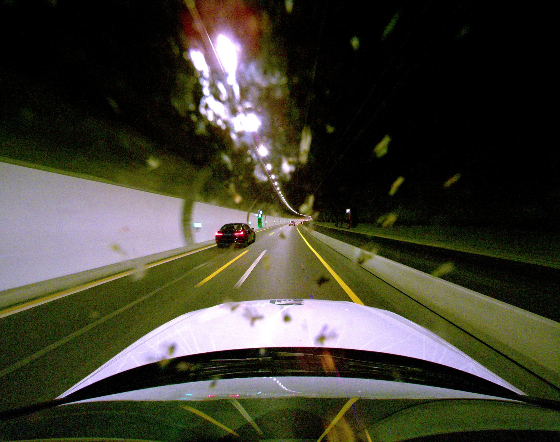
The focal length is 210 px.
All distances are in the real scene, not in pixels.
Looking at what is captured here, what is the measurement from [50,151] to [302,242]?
485 inches

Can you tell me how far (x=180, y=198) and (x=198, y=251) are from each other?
415cm

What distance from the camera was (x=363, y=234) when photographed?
2175cm

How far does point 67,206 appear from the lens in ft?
21.5

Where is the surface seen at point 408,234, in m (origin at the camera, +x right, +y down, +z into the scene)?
(10.06, 1.18, 16.96)

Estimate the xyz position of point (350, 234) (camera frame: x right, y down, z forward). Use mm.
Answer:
(7340, 1555, 23242)

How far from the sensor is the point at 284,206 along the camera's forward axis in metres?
77.0

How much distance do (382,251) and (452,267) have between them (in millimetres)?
3456

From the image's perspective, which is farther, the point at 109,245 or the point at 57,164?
the point at 109,245

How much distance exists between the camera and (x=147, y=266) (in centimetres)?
712

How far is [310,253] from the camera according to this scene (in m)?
9.70

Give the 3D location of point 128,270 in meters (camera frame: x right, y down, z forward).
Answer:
(-4.99, 1.60, 6.70)

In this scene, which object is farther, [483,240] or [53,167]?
[483,240]

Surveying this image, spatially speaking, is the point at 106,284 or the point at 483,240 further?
the point at 483,240

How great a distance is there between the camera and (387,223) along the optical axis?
20975 millimetres

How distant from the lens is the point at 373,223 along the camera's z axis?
2465cm

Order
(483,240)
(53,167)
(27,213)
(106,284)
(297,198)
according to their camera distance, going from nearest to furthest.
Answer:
(106,284)
(27,213)
(53,167)
(483,240)
(297,198)

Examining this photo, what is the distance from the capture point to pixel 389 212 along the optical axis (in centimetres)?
2067

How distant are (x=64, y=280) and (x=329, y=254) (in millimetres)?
8733

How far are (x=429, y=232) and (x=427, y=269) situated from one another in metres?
10.1

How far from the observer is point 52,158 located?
585 centimetres

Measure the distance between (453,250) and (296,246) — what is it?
7.75 m

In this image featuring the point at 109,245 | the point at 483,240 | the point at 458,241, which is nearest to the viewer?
the point at 109,245
